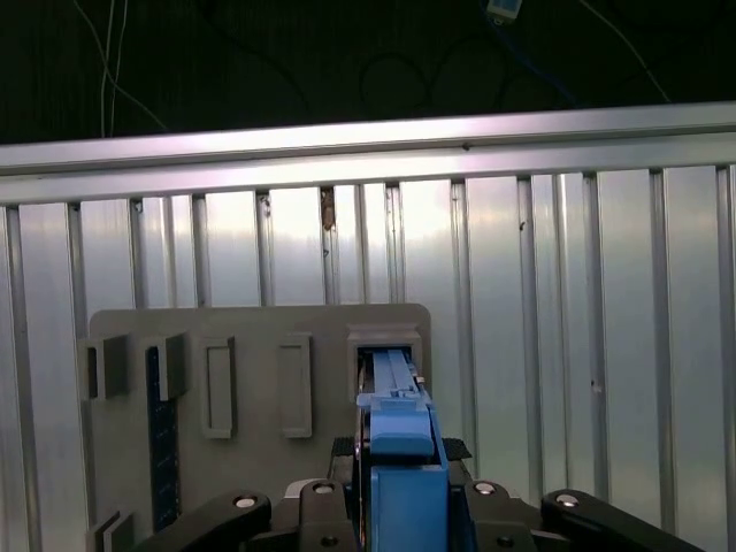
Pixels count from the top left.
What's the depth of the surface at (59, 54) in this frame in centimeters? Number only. 114.2
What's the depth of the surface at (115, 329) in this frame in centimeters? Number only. 27.7
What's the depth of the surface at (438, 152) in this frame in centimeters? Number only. 27.7
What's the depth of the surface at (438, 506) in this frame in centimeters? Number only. 12.5
